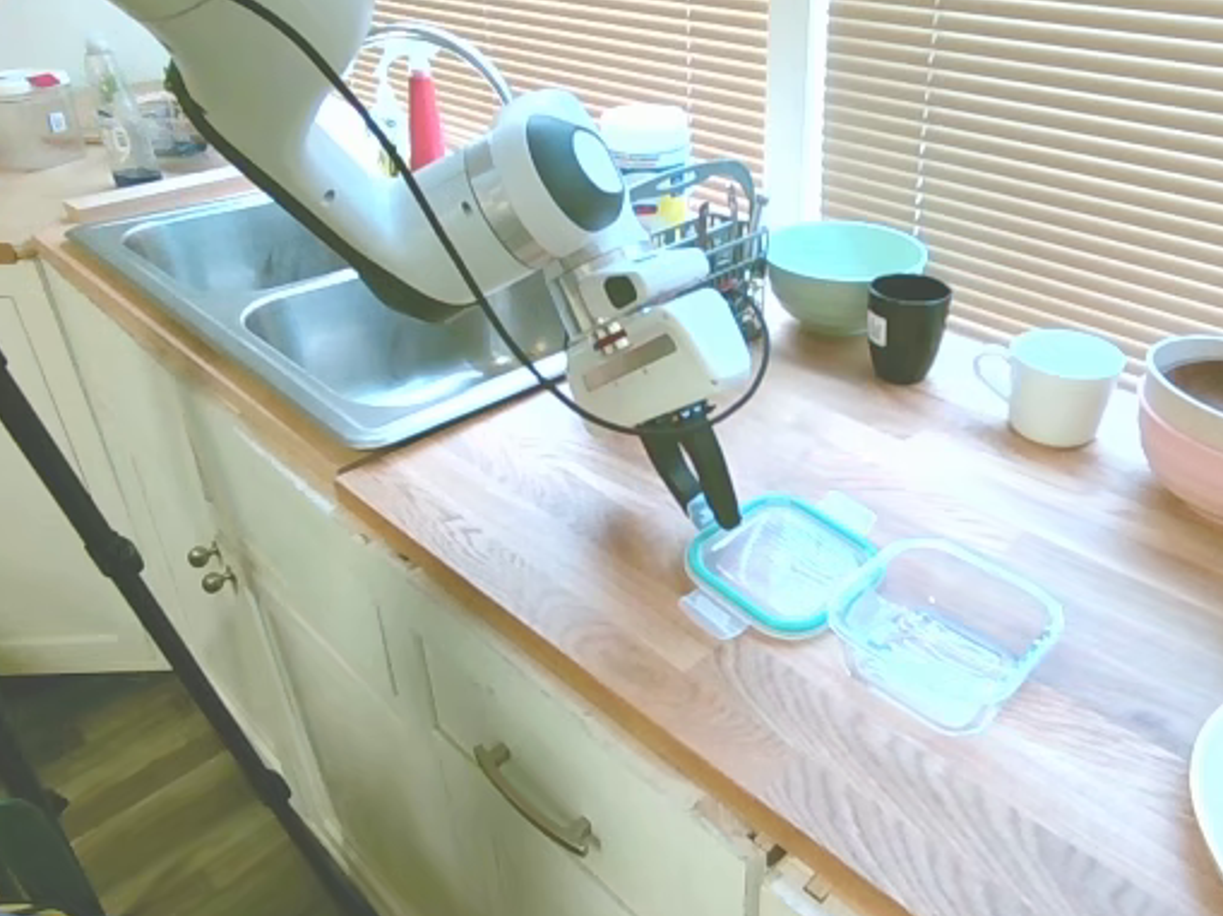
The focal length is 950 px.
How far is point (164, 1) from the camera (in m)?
0.396
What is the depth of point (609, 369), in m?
0.751
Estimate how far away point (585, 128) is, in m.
0.637
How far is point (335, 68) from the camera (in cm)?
45.8
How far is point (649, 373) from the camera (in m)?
0.706
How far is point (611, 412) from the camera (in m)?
0.768
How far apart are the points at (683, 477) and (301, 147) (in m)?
0.365
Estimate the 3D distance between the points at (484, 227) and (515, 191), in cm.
3.2
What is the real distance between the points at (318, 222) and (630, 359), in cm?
24.3
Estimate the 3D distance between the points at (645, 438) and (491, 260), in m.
0.203
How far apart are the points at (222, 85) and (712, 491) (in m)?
0.414
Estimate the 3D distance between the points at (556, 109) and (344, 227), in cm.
18.1
